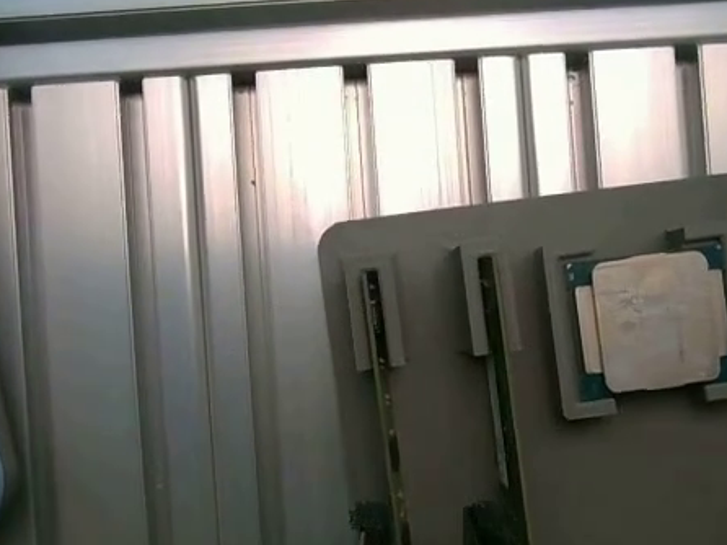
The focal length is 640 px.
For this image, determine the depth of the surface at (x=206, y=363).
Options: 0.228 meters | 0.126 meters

0.228 meters

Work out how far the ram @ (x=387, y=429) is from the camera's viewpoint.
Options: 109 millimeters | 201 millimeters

201 millimeters

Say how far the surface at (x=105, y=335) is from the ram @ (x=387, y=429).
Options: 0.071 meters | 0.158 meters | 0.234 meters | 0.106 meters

0.106 meters

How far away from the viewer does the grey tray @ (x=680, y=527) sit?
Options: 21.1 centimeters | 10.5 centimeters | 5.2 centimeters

21.1 centimeters

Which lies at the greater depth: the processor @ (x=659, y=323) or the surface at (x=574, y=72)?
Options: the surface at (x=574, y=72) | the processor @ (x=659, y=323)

the surface at (x=574, y=72)

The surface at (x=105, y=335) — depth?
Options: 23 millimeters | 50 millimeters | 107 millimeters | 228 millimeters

228 millimeters

